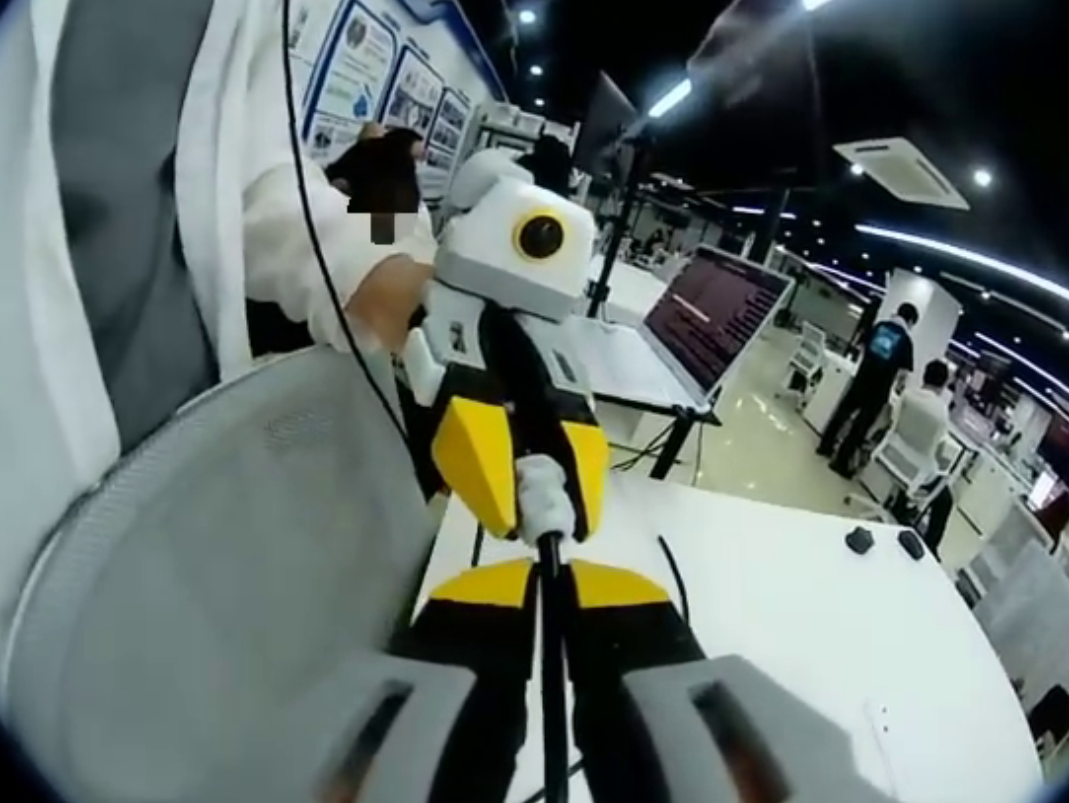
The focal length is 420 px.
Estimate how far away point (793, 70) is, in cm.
35.6
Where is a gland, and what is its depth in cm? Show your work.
Location: (541, 494)
Edge pixels: (517, 502), (568, 498)
Span in pixels = √((568 − 517)² + (502 − 498)²) = 51 px
True span ≈ 1.7 cm
Depth = focal length × true span ÷ span in pixels = 420 × 1.7 ÷ 51 = 14.0 cm
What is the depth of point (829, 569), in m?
0.565
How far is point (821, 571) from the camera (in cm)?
55.7
